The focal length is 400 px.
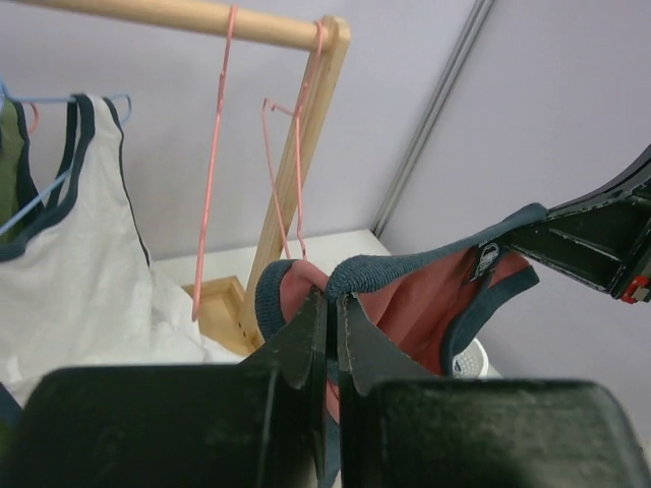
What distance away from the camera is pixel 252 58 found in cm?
69.4

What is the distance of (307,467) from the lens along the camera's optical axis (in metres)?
0.07

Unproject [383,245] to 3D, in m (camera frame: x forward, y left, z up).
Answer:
(1.243, -0.166, -0.003)

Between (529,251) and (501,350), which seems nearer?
(529,251)

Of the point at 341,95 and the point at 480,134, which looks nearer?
the point at 341,95

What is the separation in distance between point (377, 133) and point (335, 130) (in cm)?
13.4

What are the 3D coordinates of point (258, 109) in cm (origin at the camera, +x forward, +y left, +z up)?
(76.7, 13.9, 26.2)

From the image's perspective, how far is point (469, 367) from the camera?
841mm

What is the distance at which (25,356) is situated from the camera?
38.7 cm

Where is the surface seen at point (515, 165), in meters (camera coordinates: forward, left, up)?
(0.876, -0.409, 0.176)

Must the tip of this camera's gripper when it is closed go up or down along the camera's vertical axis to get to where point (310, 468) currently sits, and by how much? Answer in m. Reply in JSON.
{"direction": "down", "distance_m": 0.020}

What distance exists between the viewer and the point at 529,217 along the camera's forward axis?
281 millimetres

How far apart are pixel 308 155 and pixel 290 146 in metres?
0.03

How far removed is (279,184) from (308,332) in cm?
48.9

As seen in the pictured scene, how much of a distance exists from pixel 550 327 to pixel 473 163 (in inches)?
16.26

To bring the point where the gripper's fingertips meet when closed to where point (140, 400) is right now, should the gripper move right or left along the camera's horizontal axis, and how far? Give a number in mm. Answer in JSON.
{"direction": "left", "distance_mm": 17}

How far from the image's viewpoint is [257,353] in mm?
86

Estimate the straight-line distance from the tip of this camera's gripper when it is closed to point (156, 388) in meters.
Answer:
0.12

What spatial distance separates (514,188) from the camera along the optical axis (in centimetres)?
88.5

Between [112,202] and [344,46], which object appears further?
[112,202]

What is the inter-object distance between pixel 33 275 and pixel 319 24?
39.0cm

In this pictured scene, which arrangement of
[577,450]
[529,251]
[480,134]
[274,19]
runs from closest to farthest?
[577,450]
[529,251]
[274,19]
[480,134]

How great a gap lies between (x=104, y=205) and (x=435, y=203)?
810 mm

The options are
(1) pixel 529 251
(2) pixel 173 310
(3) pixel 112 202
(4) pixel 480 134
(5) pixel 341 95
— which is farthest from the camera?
(4) pixel 480 134

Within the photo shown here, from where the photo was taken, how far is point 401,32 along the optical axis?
32.57 inches

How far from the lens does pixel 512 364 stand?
941mm

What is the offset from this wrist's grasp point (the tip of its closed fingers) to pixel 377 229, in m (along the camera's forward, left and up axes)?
(1.086, -0.145, 0.067)
